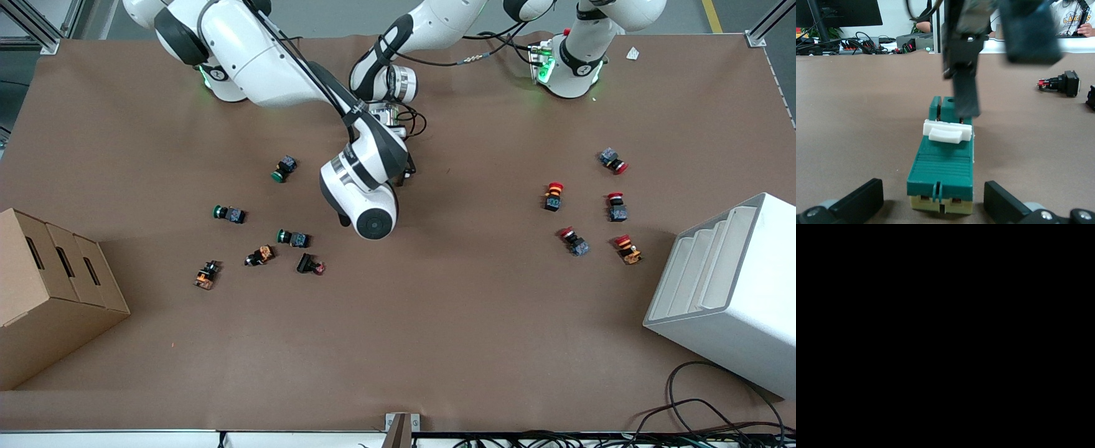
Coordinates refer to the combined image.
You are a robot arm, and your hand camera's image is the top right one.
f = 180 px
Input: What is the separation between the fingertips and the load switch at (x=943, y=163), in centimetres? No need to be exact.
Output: About 5 centimetres.
